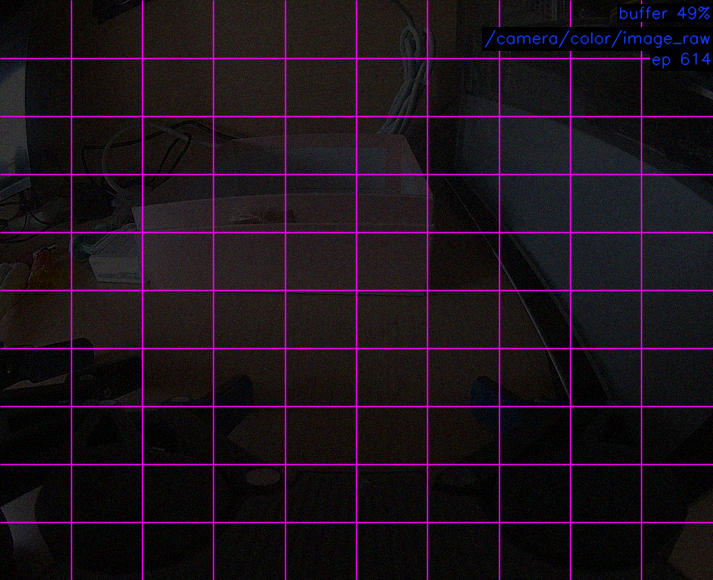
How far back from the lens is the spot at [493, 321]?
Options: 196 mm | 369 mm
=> 196 mm
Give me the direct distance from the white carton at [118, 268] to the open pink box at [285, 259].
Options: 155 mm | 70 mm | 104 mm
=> 155 mm
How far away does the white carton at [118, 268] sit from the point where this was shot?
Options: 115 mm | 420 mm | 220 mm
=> 220 mm
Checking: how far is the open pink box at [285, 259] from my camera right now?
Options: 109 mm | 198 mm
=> 198 mm
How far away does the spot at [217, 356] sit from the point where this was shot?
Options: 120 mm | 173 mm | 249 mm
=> 173 mm
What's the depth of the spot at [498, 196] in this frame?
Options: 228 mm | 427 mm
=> 228 mm
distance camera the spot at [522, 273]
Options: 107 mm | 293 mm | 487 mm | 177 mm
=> 177 mm
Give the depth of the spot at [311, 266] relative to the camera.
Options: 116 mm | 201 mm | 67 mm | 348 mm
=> 201 mm
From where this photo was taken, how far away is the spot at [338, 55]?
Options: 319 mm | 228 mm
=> 319 mm
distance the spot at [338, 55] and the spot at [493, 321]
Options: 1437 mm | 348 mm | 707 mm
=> 348 mm
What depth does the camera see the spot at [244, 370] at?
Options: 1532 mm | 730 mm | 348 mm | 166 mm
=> 166 mm
